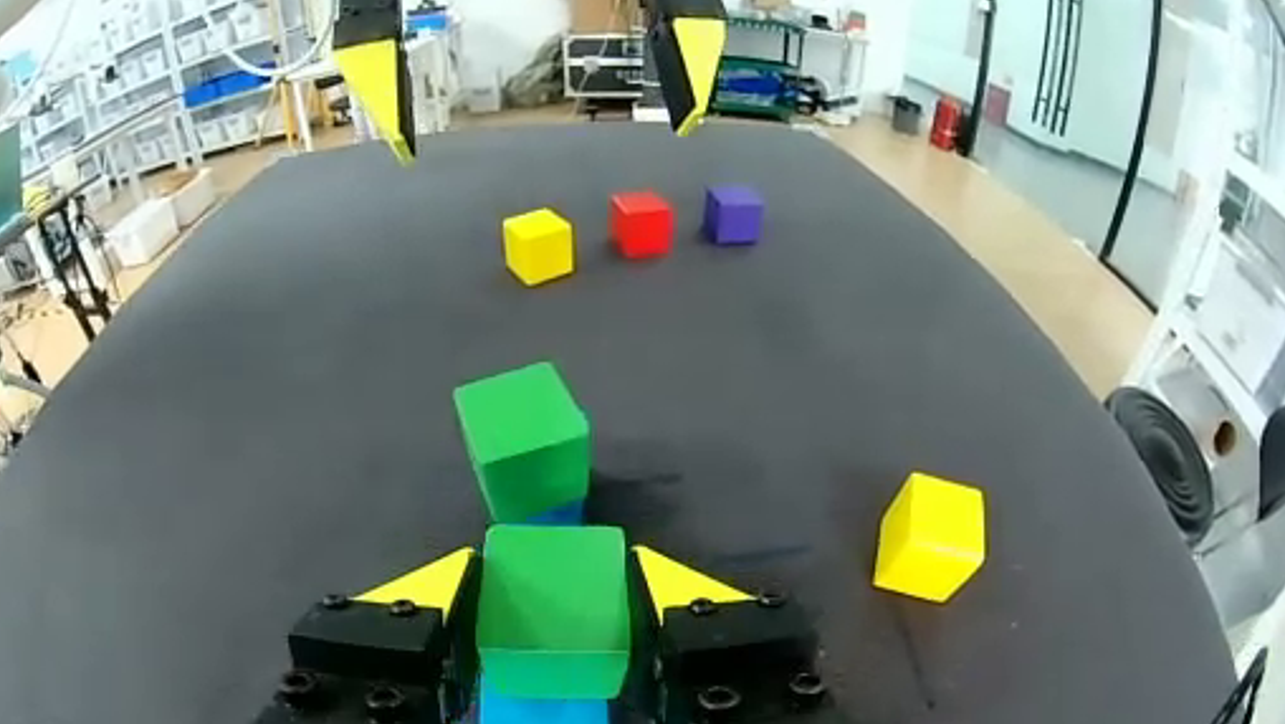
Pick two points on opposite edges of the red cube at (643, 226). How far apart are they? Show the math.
Real size ≈ 4.0 cm
Opposite edges: (643, 193), (643, 256)
Apparent size = 256 - 193 = 63 px
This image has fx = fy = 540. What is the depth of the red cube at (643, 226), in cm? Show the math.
Distance = focal length * real size / apparent size = 540 * 4.0 / 63 = 34.3 cm
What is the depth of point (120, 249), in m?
2.072
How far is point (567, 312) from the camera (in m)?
0.282
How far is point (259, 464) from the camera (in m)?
0.201
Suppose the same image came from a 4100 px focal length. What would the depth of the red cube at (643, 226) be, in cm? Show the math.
Distance = focal length * real size / apparent size = 4100 * 4.0 / 63 = 260.3 cm
